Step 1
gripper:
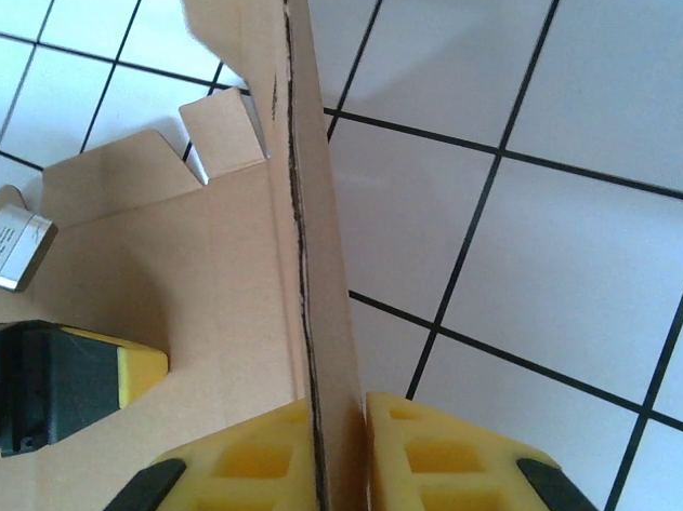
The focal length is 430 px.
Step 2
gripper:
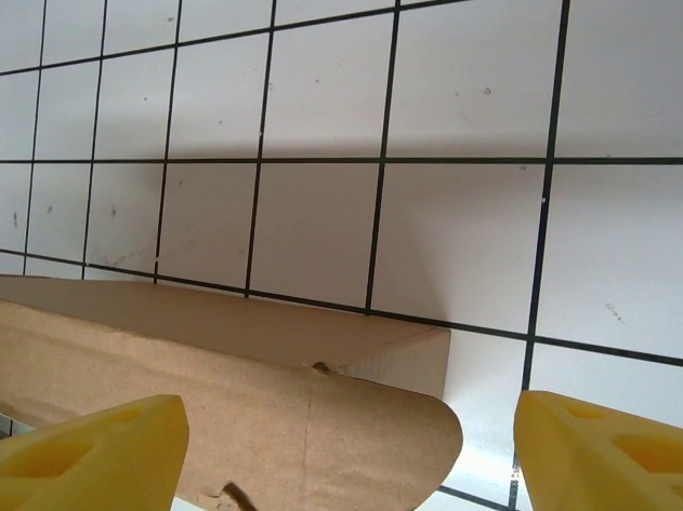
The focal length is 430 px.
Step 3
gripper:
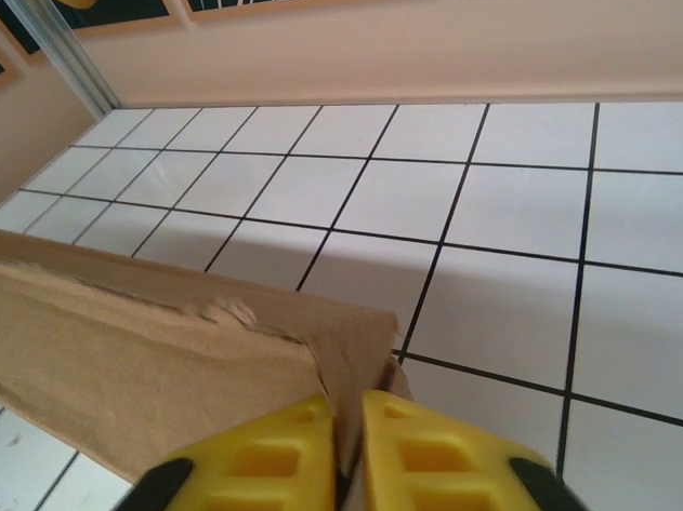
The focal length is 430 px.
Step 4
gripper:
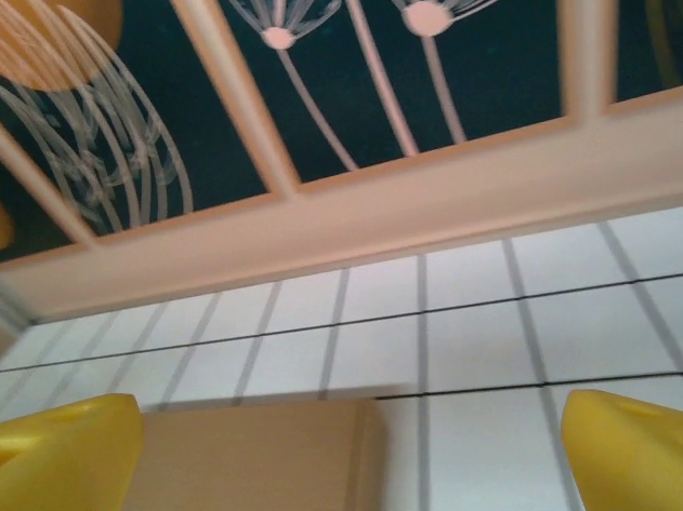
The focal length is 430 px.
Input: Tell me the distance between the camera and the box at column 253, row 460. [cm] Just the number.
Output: 33.1
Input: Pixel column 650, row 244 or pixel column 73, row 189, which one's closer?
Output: pixel column 650, row 244
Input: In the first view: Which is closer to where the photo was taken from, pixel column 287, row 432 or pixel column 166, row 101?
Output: pixel column 287, row 432
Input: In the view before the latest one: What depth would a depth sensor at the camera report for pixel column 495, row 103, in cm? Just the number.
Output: 44.5
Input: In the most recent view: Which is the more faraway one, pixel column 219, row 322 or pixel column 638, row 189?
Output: pixel column 219, row 322
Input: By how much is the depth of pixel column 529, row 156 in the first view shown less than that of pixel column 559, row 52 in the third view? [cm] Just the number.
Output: 19.5
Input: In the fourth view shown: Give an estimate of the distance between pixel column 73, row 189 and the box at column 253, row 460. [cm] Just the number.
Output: 48.3
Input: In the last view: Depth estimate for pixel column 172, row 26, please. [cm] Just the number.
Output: 44.3
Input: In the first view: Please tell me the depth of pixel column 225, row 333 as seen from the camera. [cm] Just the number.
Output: 26.7
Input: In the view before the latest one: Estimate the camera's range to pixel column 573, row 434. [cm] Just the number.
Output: 22.9
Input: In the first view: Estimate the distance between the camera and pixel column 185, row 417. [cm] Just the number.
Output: 26.7
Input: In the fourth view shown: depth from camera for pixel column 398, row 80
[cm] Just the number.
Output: 44.5
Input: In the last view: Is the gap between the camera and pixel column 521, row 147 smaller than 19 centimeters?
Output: No.
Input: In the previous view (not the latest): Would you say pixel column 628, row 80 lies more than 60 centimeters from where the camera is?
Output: No.
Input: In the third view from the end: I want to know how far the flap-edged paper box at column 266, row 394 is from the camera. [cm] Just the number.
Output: 12.0
